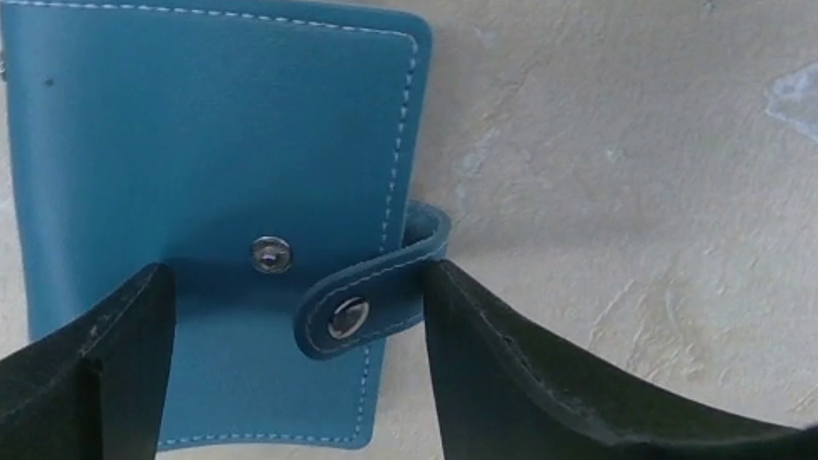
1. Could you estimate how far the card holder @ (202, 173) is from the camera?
0.143 metres
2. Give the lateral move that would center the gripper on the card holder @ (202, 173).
left: 0.019 metres
